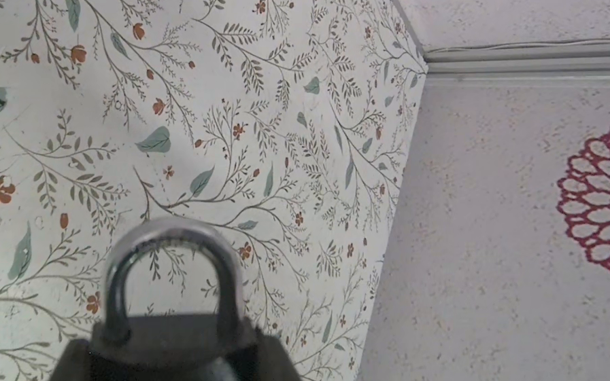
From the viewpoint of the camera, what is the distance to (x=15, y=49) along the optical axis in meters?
0.23

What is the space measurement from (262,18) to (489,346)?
1.593 ft

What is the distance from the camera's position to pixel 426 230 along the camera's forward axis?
764mm

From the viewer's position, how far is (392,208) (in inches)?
27.99

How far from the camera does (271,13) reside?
43.1cm

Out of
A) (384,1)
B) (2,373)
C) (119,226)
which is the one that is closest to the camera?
(2,373)

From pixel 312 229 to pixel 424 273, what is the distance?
0.26m

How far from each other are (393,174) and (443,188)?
0.330 ft

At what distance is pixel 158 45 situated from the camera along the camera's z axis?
0.32 m

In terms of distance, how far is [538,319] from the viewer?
67.6 centimetres

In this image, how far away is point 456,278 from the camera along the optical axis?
0.73 meters

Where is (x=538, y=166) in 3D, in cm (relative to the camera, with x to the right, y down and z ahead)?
(30.1, -4.0, 73.2)

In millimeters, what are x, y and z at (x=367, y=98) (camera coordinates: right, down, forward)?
(75, -113, 620)

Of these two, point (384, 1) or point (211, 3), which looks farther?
point (384, 1)

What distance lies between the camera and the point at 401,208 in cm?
76.8

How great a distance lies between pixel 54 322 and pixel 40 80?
0.15 meters

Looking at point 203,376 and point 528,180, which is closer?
point 203,376

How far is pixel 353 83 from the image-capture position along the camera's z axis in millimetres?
586

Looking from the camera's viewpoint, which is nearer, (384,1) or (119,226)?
(119,226)

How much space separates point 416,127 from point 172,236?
0.74 m

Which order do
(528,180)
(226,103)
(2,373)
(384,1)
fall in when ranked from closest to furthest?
(2,373) < (226,103) < (384,1) < (528,180)

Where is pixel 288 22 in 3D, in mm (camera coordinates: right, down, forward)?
(-16, -160, 457)

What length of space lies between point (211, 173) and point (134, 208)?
0.273 feet
